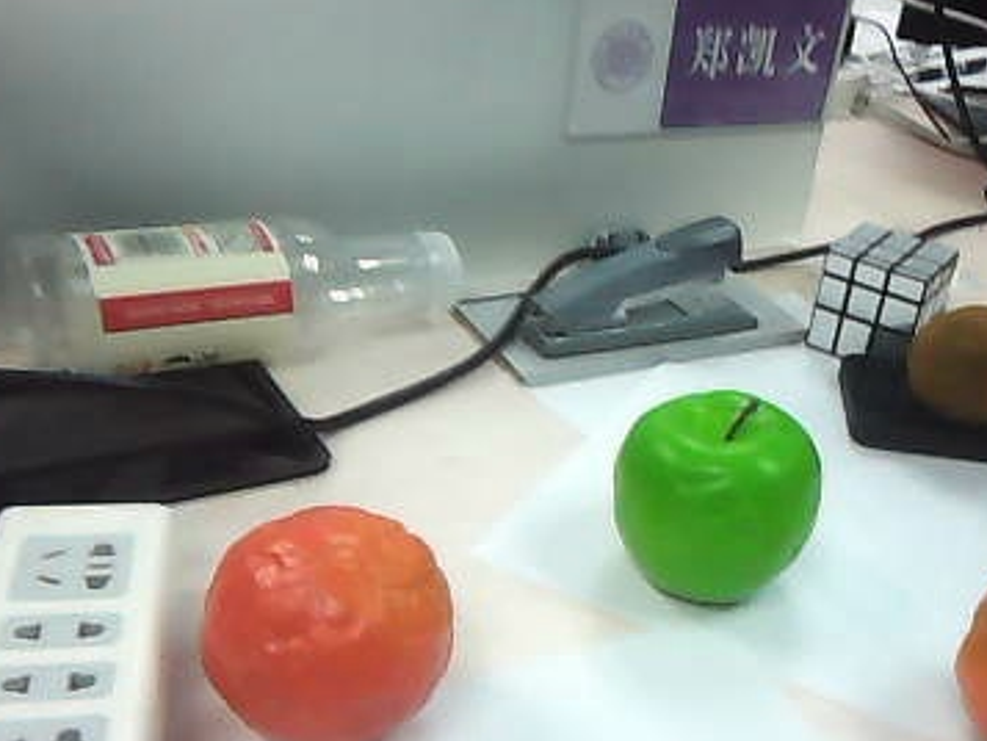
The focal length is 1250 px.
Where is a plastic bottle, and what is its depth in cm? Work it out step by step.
Location: (272, 286)
Endpoints: (22, 306), (460, 275)
Size in pixels = sqrt((460 - 22)^2 + (306 - 275)^2) = 439 px
Physical size ≈ 19.9 cm
Depth = focal length * physical size / size in pixels = 1250 * 19.9 / 439 = 56.7 cm
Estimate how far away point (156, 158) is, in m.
0.573
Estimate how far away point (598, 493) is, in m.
0.544
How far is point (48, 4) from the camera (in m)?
0.513
